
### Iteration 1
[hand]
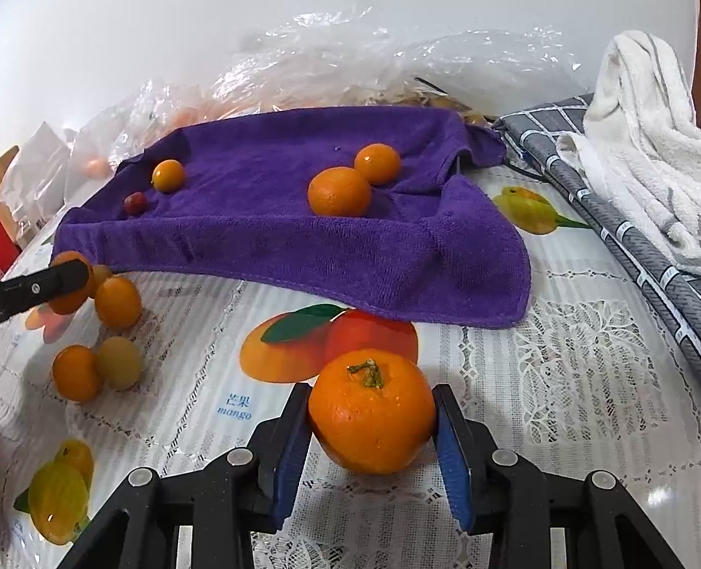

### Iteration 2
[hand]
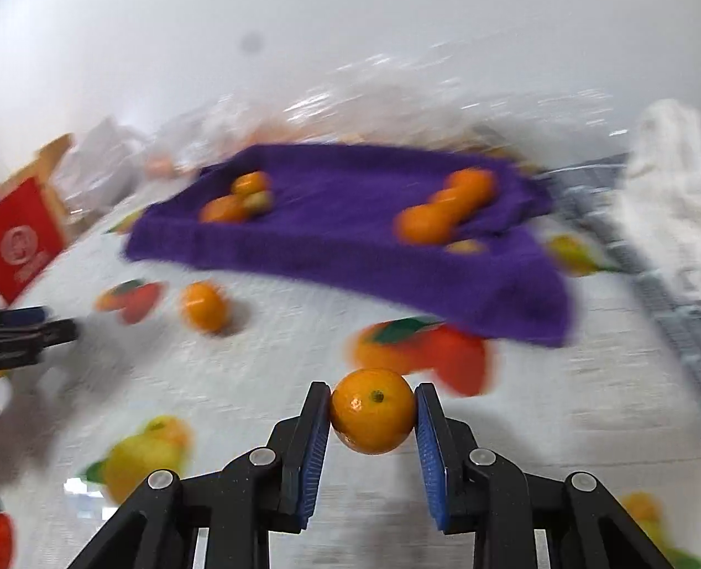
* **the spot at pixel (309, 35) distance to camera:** 0.415 m
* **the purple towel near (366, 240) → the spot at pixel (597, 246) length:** 0.224 m
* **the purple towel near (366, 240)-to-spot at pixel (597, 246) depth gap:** 0.045 m
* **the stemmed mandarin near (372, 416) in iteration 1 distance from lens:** 0.090 m
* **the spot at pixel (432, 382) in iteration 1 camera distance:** 0.133 m
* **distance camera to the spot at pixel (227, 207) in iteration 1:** 0.250 m
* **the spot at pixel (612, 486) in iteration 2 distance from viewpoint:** 0.103 m
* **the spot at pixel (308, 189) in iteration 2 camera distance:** 0.358 m
